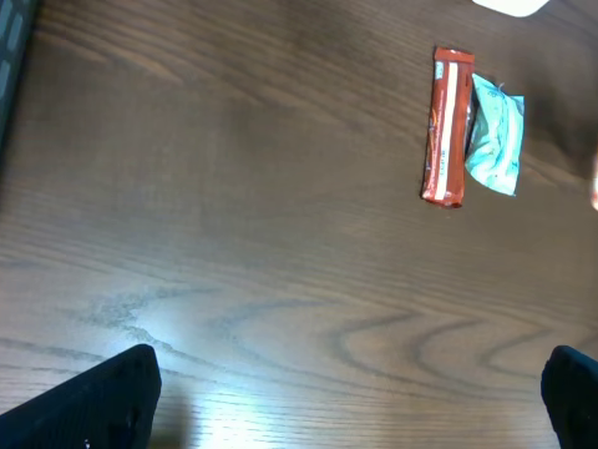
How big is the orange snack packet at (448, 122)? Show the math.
Actual size ≈ 17.4 cm
Endpoints: (441, 205), (455, 50)
Apparent size = √((455 − 441)² + (205 − 50)²) = 156 px
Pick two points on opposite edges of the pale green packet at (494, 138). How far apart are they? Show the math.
Actual size ≈ 11.0 cm
Endpoints: (490, 187), (499, 89)
Apparent size = √((499 − 490)² + (187 − 89)²) = 98 px
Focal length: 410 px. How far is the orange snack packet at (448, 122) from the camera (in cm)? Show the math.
Depth = focal length × actual size ÷ apparent size = 410 × 17.4 ÷ 156 = 45.7 cm
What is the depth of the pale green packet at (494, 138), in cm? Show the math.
Depth = focal length × actual size ÷ apparent size = 410 × 11.0 ÷ 98 = 46.0 cm
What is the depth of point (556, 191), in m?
0.51
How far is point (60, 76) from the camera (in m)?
0.34
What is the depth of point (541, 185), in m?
0.50
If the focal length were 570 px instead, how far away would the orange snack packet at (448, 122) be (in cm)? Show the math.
Depth = focal length × actual size ÷ apparent size = 570 × 17.4 ÷ 156 = 63.6 cm
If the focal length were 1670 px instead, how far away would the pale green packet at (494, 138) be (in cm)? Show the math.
Depth = focal length × actual size ÷ apparent size = 1670 × 11.0 ÷ 98 = 187.4 cm
